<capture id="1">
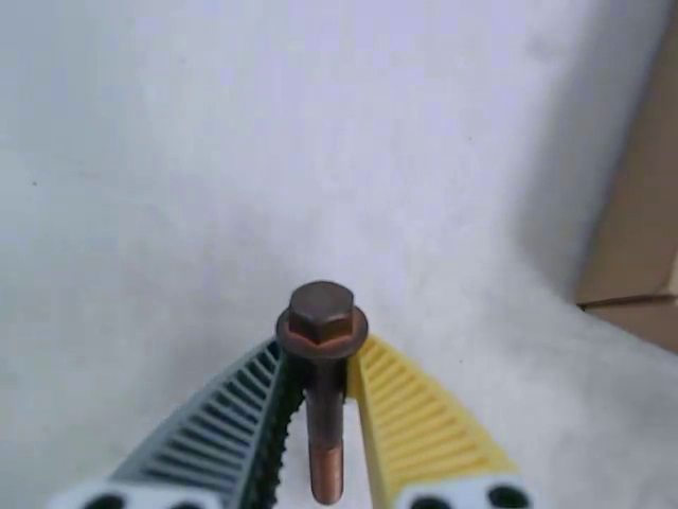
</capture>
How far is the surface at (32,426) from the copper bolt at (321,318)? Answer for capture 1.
4.2 in

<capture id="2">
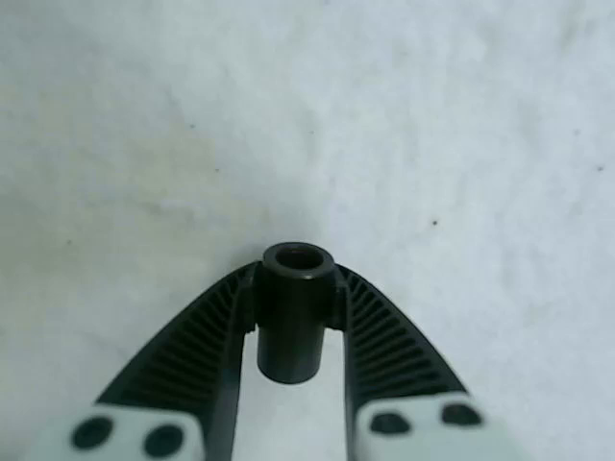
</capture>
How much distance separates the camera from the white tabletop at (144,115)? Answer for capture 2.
5.0 in

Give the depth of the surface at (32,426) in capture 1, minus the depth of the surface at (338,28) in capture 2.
0.9 in

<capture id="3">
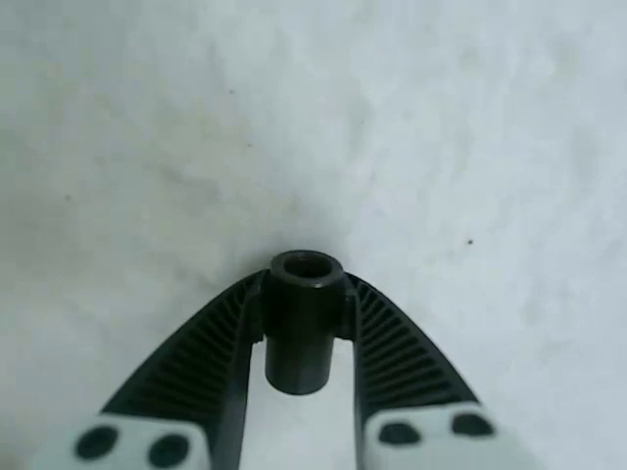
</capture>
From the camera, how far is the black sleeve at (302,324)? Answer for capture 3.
4.6 in

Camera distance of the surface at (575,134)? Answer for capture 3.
5.0 in

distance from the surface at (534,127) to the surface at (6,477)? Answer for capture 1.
8.3 in

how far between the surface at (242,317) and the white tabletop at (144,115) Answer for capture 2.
2.6 in

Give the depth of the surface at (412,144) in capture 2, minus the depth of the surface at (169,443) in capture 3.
2.5 in

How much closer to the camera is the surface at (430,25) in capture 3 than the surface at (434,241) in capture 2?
1.0 in

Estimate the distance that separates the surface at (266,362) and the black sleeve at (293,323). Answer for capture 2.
0.7 in

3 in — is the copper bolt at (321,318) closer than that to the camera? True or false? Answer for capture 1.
false

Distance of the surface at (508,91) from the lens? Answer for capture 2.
5.2 in

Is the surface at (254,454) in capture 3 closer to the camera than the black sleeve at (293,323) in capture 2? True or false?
false

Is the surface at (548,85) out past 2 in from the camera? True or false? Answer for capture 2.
true

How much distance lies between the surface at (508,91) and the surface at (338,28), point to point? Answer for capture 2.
2.1 in

